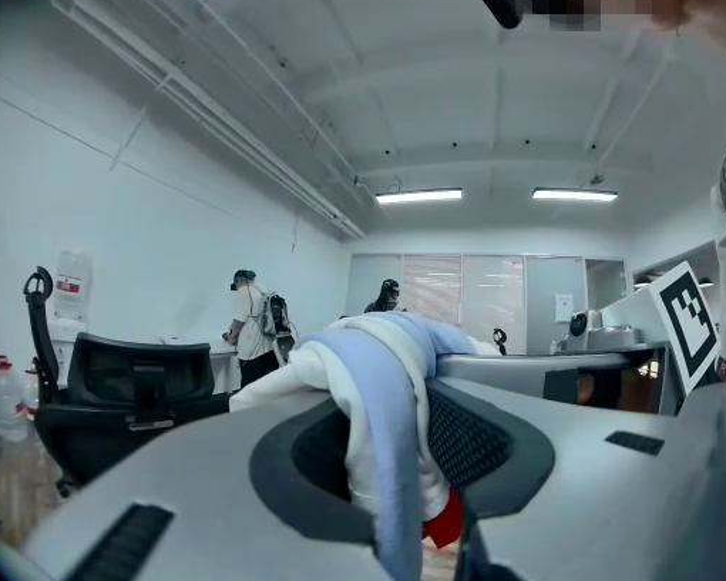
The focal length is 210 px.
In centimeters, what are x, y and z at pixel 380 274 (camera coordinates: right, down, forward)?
(32.1, -29.8, 390.1)

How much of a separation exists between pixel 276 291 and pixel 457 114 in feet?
10.86

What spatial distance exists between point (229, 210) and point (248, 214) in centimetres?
25.8

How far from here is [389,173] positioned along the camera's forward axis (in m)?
3.01

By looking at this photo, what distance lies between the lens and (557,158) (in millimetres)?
1872

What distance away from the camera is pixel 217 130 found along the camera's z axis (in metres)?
1.51

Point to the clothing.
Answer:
[380, 390]

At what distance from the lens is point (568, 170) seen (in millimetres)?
2064

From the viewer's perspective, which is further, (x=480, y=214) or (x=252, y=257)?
(x=480, y=214)

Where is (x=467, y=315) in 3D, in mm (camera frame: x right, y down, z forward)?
(1666, 422, 3194)

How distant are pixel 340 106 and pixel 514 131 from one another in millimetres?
2293

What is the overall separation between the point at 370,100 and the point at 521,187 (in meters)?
2.77

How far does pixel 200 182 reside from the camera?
1.79 m

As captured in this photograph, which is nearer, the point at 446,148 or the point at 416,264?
the point at 446,148

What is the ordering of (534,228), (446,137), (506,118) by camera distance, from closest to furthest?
(506,118) < (446,137) < (534,228)

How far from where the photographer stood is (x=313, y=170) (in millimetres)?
3080

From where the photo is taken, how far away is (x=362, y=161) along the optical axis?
3121mm

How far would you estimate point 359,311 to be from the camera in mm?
3974
